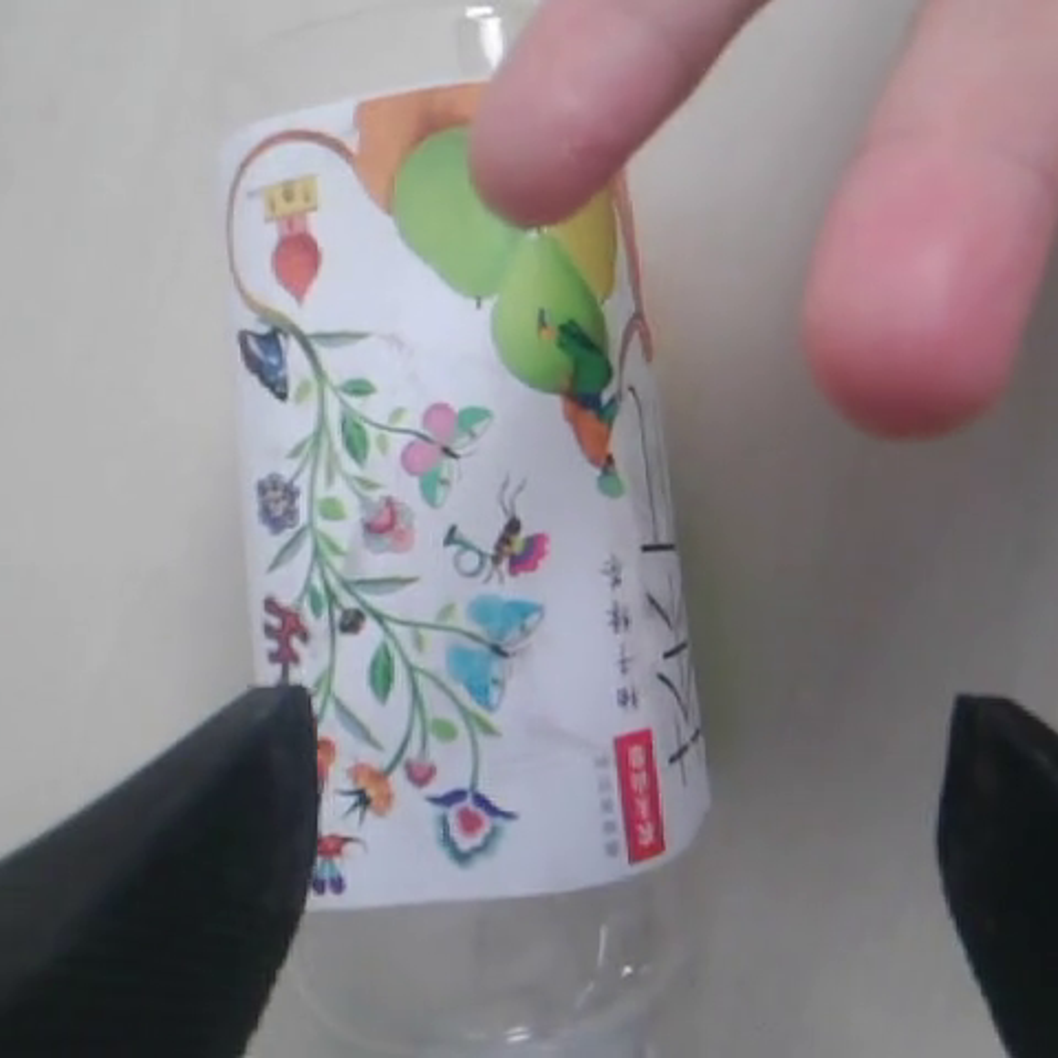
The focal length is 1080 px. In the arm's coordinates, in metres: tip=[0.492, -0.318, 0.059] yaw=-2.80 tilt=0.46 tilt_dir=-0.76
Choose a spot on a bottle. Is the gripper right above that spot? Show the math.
Bottle: pixel (483, 574)
Going straight down, the gripper lands at: (700, 712)
Error right in the picture ≈ -0.027 m
Error up in the picture ≈ 0.020 m
Picture right, in the arm's axes = (cos(yaw), sin(yaw)) = (cos(-2.80), sin(-2.80)) = (-0.942, -0.335)
Picture up, in the arm's axes = (-sin(yaw), cos(yaw)) = (0.335, -0.942)
Move = error right · picture right + error up · picture up = -0.027 · (-0.942, -0.335) + 0.020 · (0.335, -0.942) = (0.032, -0.010) m
Goal = tip + move = (0.492, -0.318) + (0.032, -0.010) = (0.524, -0.328) m
Length of the move = √(0.032² + (-0.010)²) = 0.034 m
Lined up (within 0.02 m)? 0.034 ≥ 0.02, so no
